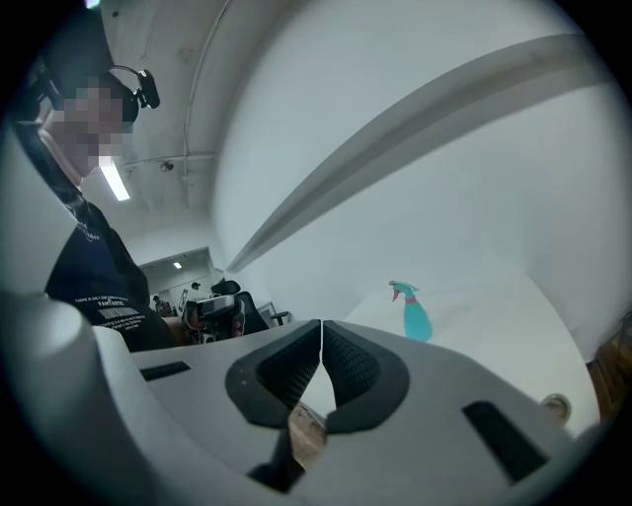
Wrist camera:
Comparing pixel (286, 262) and pixel (398, 267), the more distant object is pixel (286, 262).
In camera coordinates, pixel (303, 186) has a depth of 77.1 cm.
Measured from the camera, the closer of pixel (329, 112) and pixel (300, 199) is pixel (329, 112).
In terms of distance to the camera, between pixel (269, 196) and pixel (250, 285) the larger belongs to pixel (250, 285).
In the real scene, pixel (300, 199) and pixel (250, 285) are separated by 197.8 cm, point to point.
Straight-line distance, pixel (398, 267) to pixel (286, 262): 94.5 cm.
Between pixel (303, 186) and pixel (329, 112), the distance is 38.5 cm.
